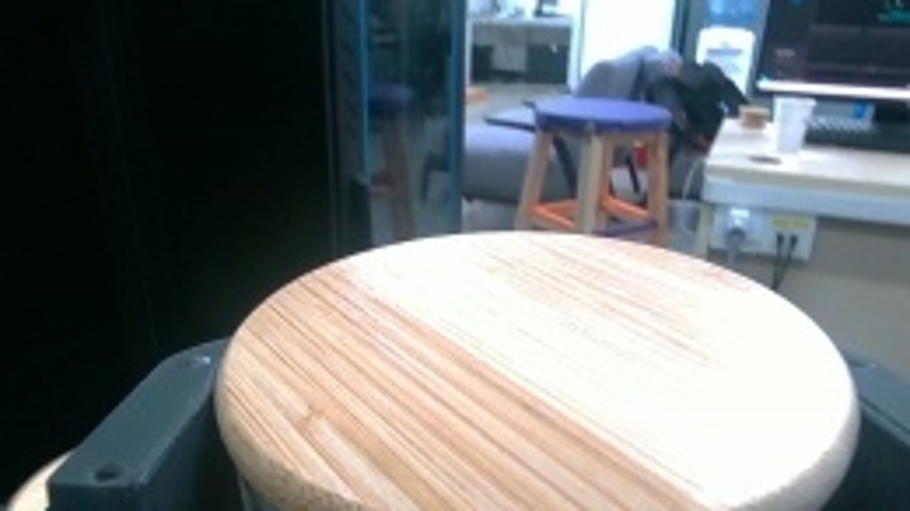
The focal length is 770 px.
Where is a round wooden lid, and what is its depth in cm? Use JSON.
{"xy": [533, 414], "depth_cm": 7.4}
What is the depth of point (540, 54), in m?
4.165
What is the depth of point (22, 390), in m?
1.243
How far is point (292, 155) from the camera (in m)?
1.245
